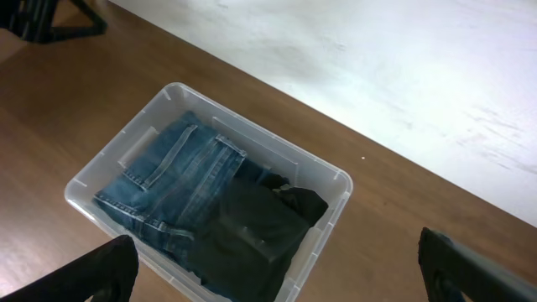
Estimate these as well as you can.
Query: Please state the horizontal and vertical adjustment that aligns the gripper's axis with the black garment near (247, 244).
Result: 0.028m left, 0.202m down
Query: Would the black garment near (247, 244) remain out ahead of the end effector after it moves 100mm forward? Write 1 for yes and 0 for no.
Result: 1
